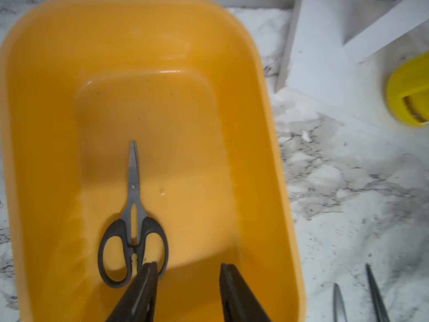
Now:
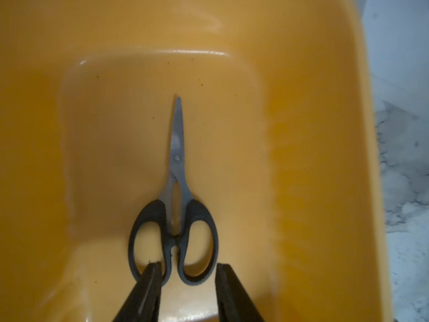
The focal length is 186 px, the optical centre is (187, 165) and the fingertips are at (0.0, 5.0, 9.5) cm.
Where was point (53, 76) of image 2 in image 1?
[69, 95]
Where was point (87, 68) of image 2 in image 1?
[92, 86]
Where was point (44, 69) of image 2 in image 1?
[64, 90]
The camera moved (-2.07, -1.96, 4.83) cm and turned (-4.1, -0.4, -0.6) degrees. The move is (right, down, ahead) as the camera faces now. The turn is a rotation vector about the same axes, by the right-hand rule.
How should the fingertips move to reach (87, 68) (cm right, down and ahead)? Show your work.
Match in image 1: (92, 86)
Lens distortion: small
With the camera's turn undone = (92, 86) rotated by (4.1, 0.4, 0.6) degrees = (91, 69)
Disparity in x = 91 − 87 = 4 px, too small to triangulate
Estimated depth ≈ 12.1 cm
Right of the camera ≈ -6.5 cm
Down from the camera ≈ -6.0 cm
From the fingertips = (right, down, depth) − fingertips = (-6.5, -6.0, 12.1) − (0.0, 5.0, 9.5) = (-6.5, -11.0, 2.6) cm
Would the fingertips close on that exact spot? no
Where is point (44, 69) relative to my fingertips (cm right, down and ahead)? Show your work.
Match in image 1: (64, 90)
Lens distortion: small
With the camera's turn undone = (64, 90) rotated by (4.1, 0.4, 0.6) degrees = (63, 73)
Disparity in x = 63 − 44 = 19 px
Pixels from centre = 63 − 187 = -124 px
Depth = (focal length × move right − pixels from centre × move ahead) ÷ disparity = (186 × (-2.07) − (-124) × 4.83) ÷ 19 = (-385.02 − (-598.92)) ÷ 19 = 213.9 ÷ 19 = 11.3 cm
Right of the camera ≈ -8.7 cm
Down from the camera ≈ -5.5 cm
From the fingertips = (right, down, depth) − fingertips = (-8.7, -5.5, 11.3) − (0.0, 5.0, 9.5) = (-8.7, -10.5, 1.8) cm
Would the fingertips close on that exact spot? no
